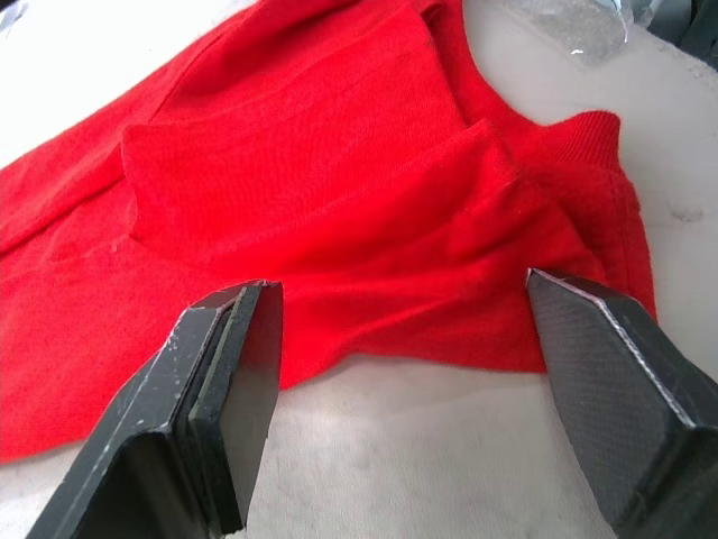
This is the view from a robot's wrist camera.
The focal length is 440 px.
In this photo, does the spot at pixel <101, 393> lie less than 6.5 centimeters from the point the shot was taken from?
No
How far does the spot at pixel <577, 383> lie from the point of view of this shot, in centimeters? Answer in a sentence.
From where the picture was taken, the spot at pixel <577, 383> is about 7.8 centimeters away.
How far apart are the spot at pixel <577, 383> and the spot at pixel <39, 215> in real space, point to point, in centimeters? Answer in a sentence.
Taking depth into account, the spot at pixel <577, 383> and the spot at pixel <39, 215> are 23.6 centimeters apart.
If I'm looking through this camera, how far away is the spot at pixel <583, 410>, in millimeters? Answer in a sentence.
The estimated depth of the spot at pixel <583, 410> from the camera is 76 millimeters.
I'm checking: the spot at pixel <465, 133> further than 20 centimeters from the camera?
No
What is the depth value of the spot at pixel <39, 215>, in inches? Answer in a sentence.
The spot at pixel <39, 215> is at a depth of 8.2 inches.
